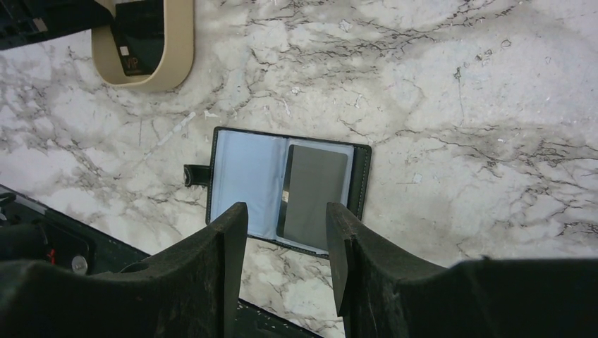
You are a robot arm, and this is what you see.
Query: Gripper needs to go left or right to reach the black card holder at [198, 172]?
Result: Left
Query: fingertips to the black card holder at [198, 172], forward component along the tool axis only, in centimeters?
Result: 11.6 cm
